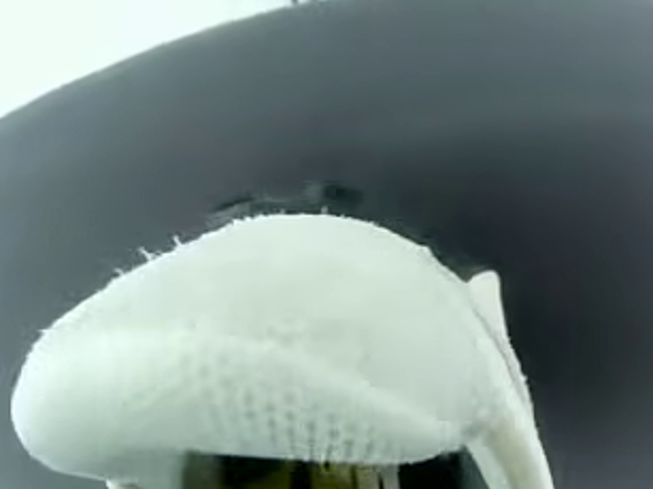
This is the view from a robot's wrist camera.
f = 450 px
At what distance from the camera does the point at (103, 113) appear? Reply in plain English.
6.6 in.
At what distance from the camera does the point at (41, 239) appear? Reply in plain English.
6.5 in.
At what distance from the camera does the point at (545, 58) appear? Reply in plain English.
5.5 in.
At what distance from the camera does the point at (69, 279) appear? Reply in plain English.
6.3 in.
